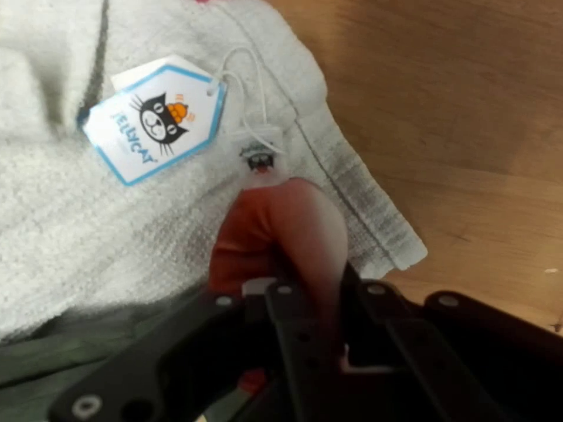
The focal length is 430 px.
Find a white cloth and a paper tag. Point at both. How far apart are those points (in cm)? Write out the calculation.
White cloth: at (6, 238), depth ≈ 16.3 cm
Paper tag: at (152, 125), depth ≈ 16.3 cm
Difference in the image plane ≈ 7.0 cm
Depth difference = 16.3 - 16.3 = 0.0 cm
Distance = √(difference in the image plane² + depth difference²) = √(7.0² + 0.0²) = 7.0 cm
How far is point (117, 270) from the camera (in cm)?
17.9
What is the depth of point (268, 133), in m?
0.175
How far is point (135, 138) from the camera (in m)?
0.164
